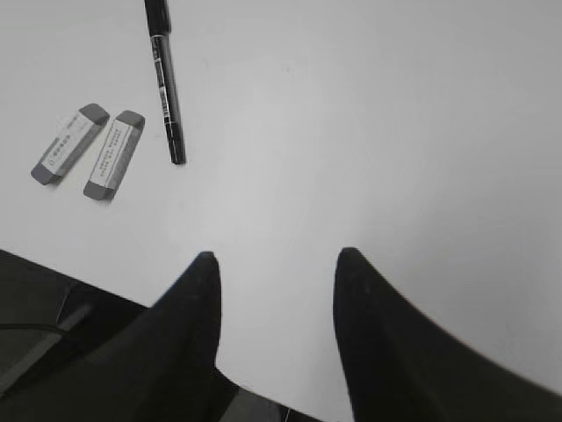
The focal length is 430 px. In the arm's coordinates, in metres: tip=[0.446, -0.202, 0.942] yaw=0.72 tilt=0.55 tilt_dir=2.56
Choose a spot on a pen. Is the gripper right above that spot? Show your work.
Pen: at (164, 79)
Going straight down, the gripper lands at: (313, 259)
Error right in the image ≈ -0.099 m
Error up in the image ≈ 0.122 m
Image right, in the arm's axes = (cos(yaw), sin(yaw)) = (cos(0.72), sin(0.72)) = (0.752, 0.659)
Image up, in the arm's axes = (-sin(yaw), cos(yaw)) = (-0.659, 0.752)
Move = error right × image right + error up × image up = -0.099 × (0.752, 0.659) + 0.122 × (-0.659, 0.752) = (-0.155, 0.027) m
Target = tip + move = (0.446, -0.202) + (-0.155, 0.027) = (0.291, -0.175) m
Distance to move = √((-0.155)² + 0.027²) = 0.157 m
Lined up (within 0.02 m)? 0.157 ≥ 0.02, so no
